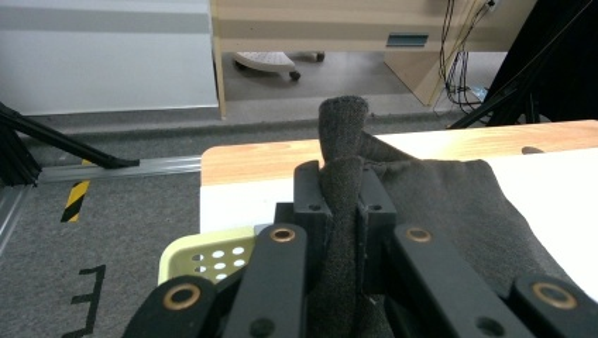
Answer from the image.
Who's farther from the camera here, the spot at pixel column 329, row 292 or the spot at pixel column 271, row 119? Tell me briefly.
The spot at pixel column 271, row 119.
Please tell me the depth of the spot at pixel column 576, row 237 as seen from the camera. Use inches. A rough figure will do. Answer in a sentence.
That's 15 in.
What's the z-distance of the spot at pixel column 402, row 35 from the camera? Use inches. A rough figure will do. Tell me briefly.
Looks like 56 in.
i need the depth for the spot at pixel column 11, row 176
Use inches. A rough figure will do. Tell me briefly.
Close to 41 in.
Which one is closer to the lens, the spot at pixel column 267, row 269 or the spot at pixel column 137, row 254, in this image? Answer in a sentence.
Pretty sure it's the spot at pixel column 267, row 269.
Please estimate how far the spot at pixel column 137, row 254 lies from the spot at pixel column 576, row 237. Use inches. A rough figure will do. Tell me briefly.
Looks like 41 in.
